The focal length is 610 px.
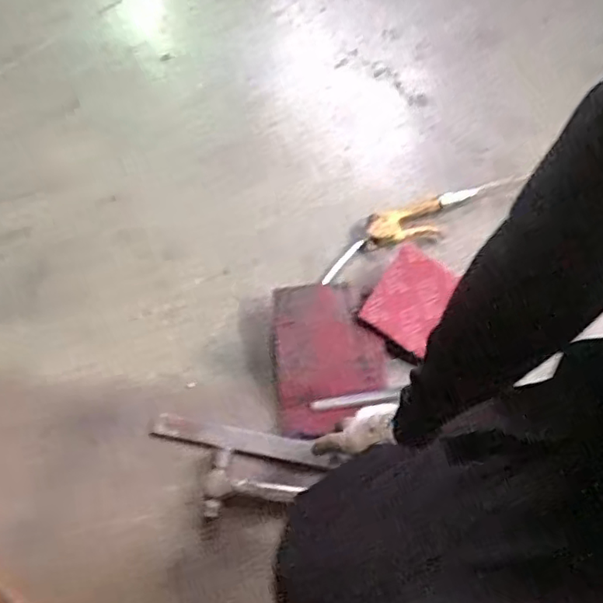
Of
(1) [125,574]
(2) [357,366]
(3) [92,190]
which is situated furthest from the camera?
(3) [92,190]

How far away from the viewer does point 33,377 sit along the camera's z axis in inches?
33.56

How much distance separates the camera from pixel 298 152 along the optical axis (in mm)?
1014

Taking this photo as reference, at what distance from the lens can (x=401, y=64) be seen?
107.2 cm

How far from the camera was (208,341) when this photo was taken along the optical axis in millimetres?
880

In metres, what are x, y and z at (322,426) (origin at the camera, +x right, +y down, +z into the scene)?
(0.029, 0.167, 0.795)

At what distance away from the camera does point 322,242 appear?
0.933 meters

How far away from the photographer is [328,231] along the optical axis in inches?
37.12

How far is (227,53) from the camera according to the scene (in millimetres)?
1073

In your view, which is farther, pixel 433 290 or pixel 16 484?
pixel 433 290

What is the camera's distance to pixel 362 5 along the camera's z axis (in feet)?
3.631

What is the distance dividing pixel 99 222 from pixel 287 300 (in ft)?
1.101

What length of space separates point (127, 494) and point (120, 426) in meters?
0.094

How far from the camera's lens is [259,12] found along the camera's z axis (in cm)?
109.8

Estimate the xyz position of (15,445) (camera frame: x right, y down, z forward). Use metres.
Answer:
(-0.373, 0.190, 0.789)

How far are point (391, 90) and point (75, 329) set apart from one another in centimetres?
63.9

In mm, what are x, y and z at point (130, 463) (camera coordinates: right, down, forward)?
(-225, 214, 787)

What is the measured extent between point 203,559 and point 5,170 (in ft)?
2.296

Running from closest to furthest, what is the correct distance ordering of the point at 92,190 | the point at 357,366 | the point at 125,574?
the point at 125,574 < the point at 357,366 < the point at 92,190

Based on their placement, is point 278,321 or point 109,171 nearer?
point 278,321

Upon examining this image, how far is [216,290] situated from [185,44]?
18.47 inches

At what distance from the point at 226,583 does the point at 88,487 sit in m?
0.215

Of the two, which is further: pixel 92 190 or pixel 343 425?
pixel 92 190
